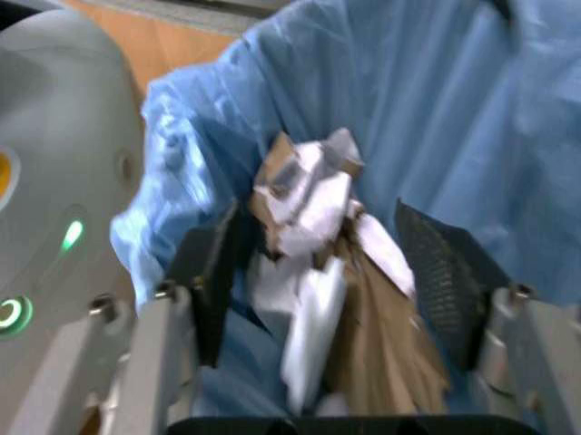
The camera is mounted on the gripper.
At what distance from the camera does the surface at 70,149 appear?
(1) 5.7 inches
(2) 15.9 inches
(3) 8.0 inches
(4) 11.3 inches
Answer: 4
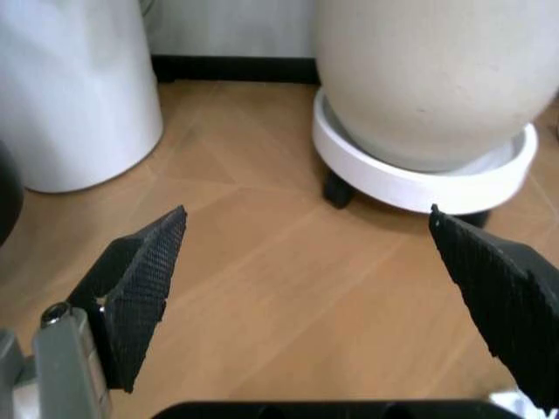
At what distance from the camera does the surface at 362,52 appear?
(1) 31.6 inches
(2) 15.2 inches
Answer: 2
